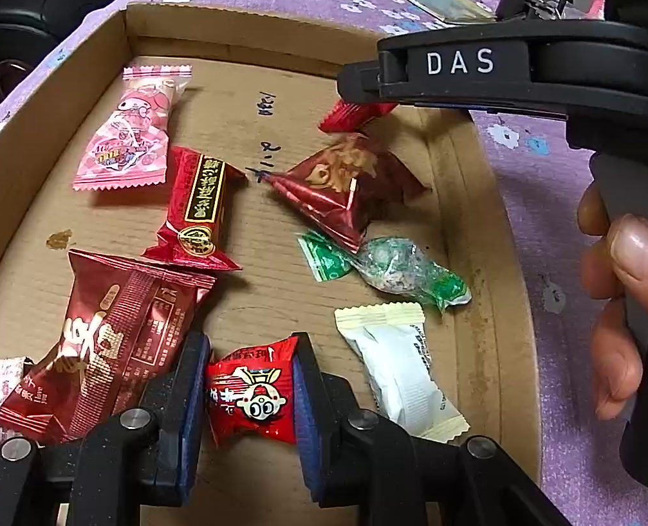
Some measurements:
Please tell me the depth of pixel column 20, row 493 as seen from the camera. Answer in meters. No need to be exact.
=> 0.05 m
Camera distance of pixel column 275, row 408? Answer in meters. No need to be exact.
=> 0.11 m
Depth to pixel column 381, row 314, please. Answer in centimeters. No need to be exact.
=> 14 cm
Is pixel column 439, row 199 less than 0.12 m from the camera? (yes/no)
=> No
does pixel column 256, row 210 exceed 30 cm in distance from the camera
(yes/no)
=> No
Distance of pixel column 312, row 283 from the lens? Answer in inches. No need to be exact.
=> 6 in
